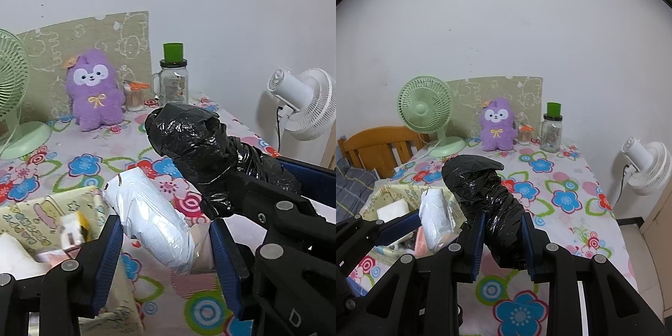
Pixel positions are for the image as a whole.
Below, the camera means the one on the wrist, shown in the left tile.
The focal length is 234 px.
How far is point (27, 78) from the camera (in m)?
0.416
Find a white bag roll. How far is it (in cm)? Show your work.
Location: (151, 218)
Edge pixels: (143, 247), (174, 208)
Size in the image = sqrt((174 - 143)^2 + (247 - 208)^2) = 50 px
Actual size: about 2.6 cm
Depth = focal length * actual size / size in the image = 234 * 2.6 / 50 = 12.2 cm
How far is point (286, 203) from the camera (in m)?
0.077
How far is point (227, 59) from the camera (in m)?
0.741
